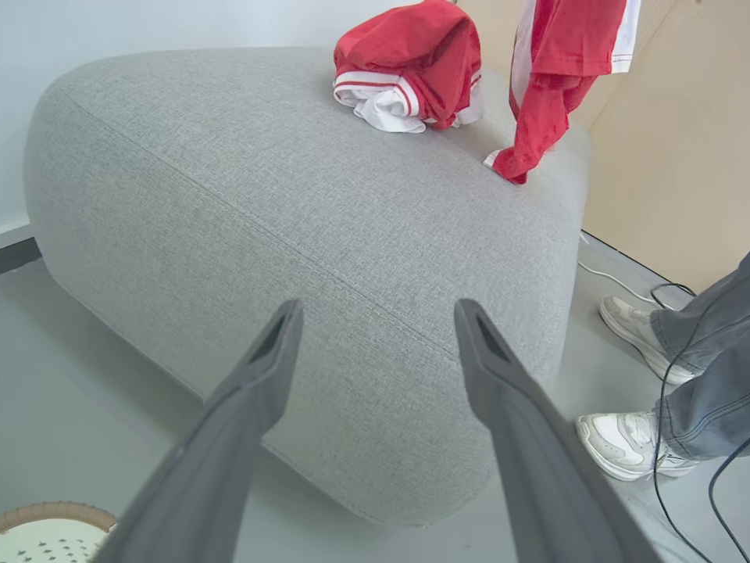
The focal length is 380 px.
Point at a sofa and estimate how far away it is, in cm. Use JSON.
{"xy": [269, 196], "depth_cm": 29.9}
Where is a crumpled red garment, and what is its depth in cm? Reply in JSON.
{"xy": [410, 69], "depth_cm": 38.3}
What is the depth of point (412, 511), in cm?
34.2
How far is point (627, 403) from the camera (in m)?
0.855
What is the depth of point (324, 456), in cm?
33.8
